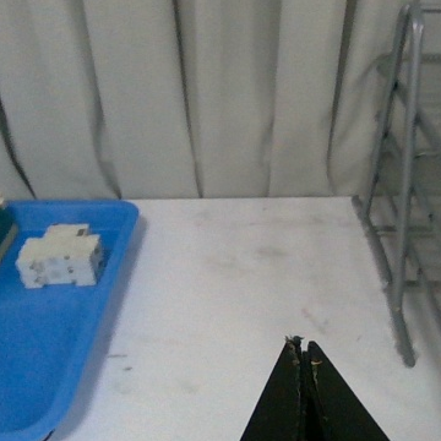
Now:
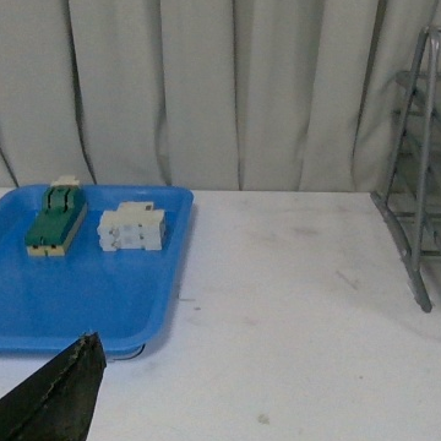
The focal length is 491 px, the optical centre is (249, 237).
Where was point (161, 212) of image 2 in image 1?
[94, 238]
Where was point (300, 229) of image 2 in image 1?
[265, 250]
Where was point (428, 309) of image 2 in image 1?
[411, 362]
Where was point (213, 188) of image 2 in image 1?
[168, 196]
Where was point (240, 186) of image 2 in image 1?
[200, 193]
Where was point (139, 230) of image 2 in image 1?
[66, 263]
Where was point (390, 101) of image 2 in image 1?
[370, 91]
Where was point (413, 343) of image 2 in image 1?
[390, 415]
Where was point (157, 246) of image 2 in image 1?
[90, 281]
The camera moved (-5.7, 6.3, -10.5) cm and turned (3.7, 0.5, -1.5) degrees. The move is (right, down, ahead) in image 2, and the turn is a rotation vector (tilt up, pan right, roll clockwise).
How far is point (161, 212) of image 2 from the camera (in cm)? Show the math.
Same point in image 1: (94, 238)
Lens distortion: small
With the camera's turn undone = (94, 238) rotated by (-3.7, -0.5, 1.5) degrees = (89, 266)
Disparity in x = 89 - 161 = -72 px
Pixels from centre = 89 - 249 = -160 px
Depth = (focal length · move right - pixels from centre · move ahead) / disparity = (491 · (-5.7) - (-160) · (-10.5)) / (-72) = (-2798.7 - 1680) / (-72) = -4478.7 / (-72) = 62.2 cm
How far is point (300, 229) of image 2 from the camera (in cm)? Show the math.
Same point in image 1: (265, 250)
Lens distortion: small
With the camera's turn undone = (265, 250) rotated by (-3.7, -0.5, 1.5) degrees = (260, 282)
Disparity in y = 282 - 229 = 53 px
Pixels from centre = 282 - 237 = 45 px
Depth = (focal length · move down - pixels from centre · move ahead) / disparity = (491 · 6.3 - 45 · (-10.5)) / 53 = (3093.3 - (-472.5)) / 53 = 3565.8 / 53 = 67.3 cm
